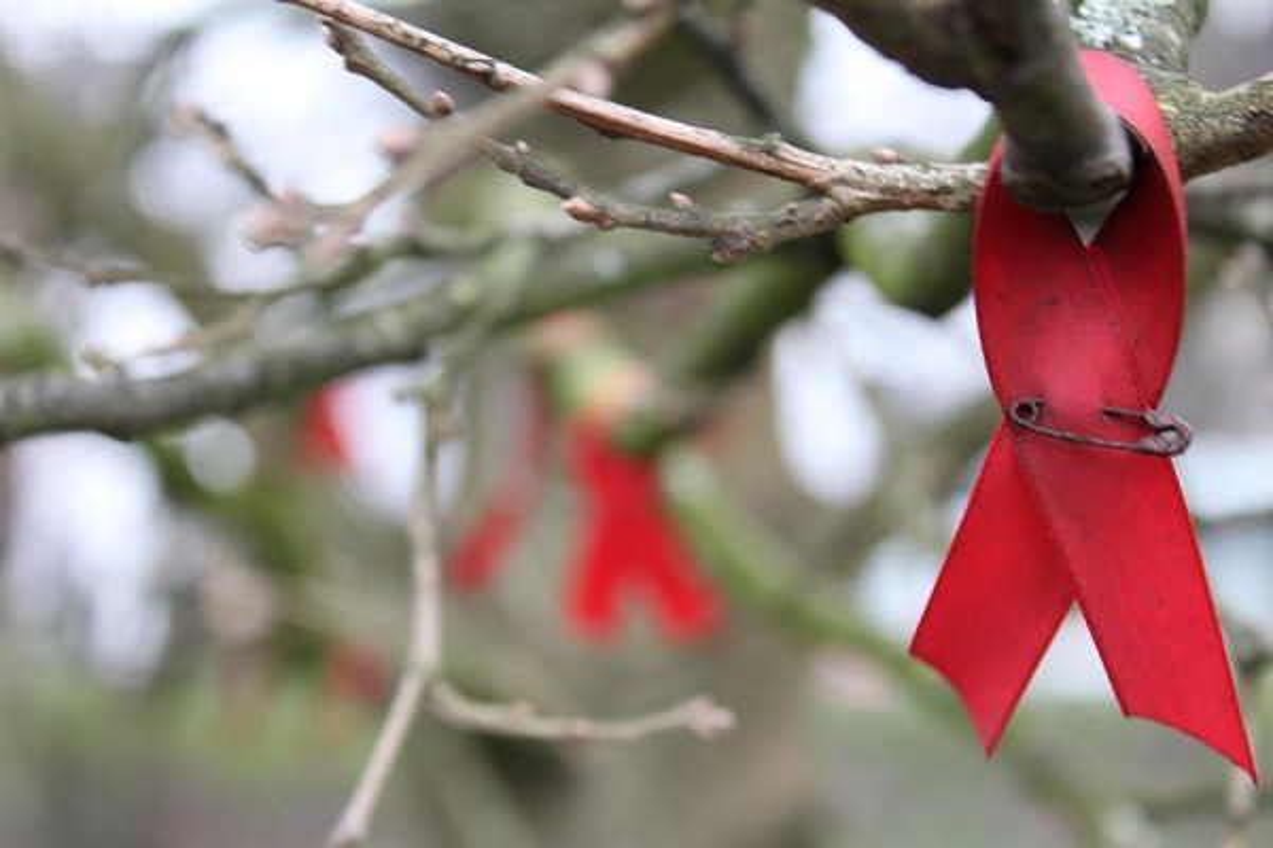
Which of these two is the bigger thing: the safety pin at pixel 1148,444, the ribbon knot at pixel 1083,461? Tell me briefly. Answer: The ribbon knot, in real size.
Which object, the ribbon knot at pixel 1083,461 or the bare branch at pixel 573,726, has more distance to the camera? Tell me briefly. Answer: My answer is the bare branch.
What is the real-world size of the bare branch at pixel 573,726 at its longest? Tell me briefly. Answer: around 0.07 metres
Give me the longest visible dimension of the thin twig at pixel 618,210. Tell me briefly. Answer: It's about 0.08 metres long.
